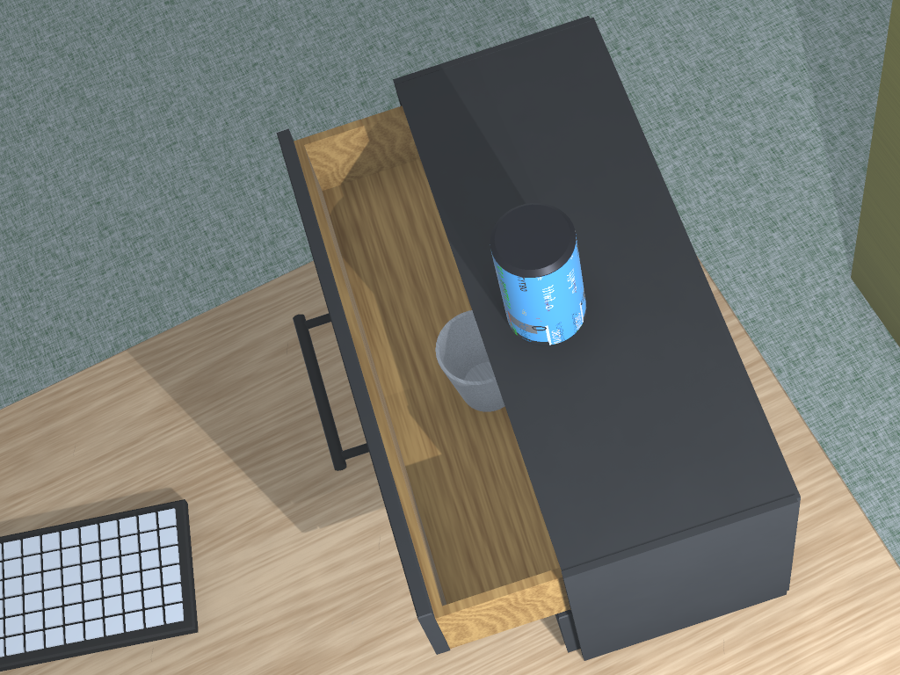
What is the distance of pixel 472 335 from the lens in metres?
1.402

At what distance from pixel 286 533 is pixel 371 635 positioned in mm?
132

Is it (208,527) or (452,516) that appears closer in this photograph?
(452,516)

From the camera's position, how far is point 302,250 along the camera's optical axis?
96.38 inches

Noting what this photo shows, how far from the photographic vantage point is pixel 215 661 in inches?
57.95

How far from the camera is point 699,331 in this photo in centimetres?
130.8

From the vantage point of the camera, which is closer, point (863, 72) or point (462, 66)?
point (462, 66)

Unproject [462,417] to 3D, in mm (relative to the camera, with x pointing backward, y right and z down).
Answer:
(-1419, 11, 71)

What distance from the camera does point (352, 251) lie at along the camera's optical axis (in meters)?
1.515

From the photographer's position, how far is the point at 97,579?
4.957 ft

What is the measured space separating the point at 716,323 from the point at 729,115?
1.204m

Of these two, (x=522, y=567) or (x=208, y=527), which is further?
(x=208, y=527)

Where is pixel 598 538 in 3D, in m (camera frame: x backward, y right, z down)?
(-1.239, 0.114, 0.154)

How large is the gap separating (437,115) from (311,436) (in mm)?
340

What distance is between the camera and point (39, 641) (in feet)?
4.881

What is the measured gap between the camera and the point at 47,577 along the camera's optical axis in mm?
1516

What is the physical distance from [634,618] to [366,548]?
0.275 meters
